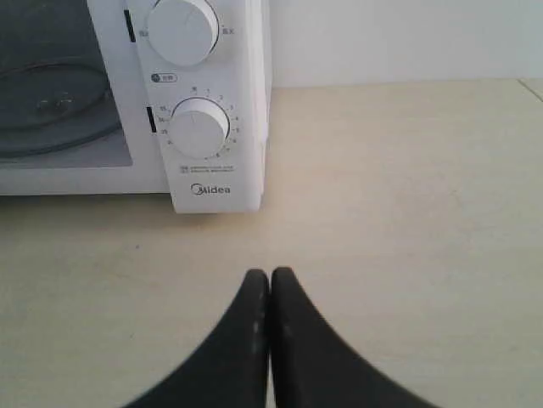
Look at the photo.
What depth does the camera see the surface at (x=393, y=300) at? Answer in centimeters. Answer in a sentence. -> The depth at the surface at (x=393, y=300) is 31.4 cm.
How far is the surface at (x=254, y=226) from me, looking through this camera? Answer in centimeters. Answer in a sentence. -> The depth at the surface at (x=254, y=226) is 39.1 cm.
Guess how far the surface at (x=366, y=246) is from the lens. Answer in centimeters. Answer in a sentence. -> The image puts the surface at (x=366, y=246) at a depth of 36.2 cm.
